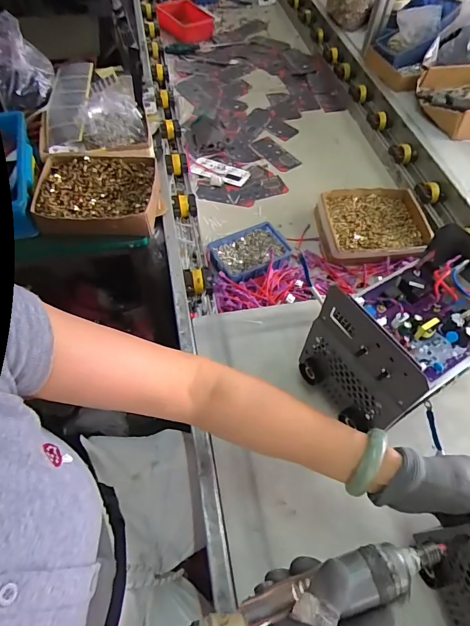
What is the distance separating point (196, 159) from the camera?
1.010 meters

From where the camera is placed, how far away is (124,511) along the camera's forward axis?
52.7 centimetres

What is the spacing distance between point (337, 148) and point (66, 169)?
70.6 centimetres

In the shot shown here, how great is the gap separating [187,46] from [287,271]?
1068 mm

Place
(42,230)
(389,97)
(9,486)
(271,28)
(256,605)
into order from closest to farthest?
(9,486) < (256,605) < (42,230) < (389,97) < (271,28)

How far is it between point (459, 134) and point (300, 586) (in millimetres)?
1038

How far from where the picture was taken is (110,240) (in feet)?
2.441

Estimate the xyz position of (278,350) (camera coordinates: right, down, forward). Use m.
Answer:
(0.068, 0.058, 0.611)

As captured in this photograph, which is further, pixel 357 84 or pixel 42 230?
pixel 357 84

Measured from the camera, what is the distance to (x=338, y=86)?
1.219 meters

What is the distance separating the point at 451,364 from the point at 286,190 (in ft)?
2.096

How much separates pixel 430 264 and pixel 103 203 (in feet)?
1.887

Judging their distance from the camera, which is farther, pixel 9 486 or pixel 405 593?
pixel 405 593

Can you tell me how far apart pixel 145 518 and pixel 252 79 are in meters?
1.301

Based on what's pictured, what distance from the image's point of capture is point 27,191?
709 mm

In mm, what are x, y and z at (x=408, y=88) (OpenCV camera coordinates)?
(486, -631, 1090)

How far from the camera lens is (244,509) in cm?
49.1

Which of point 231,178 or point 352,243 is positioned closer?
point 352,243

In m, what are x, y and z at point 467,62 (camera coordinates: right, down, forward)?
(0.617, -0.665, 1.028)

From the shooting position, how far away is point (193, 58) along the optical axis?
1.335m

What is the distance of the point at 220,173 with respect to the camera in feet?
3.255

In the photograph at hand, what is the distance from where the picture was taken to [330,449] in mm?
380

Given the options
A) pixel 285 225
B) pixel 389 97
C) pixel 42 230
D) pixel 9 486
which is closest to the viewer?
pixel 9 486
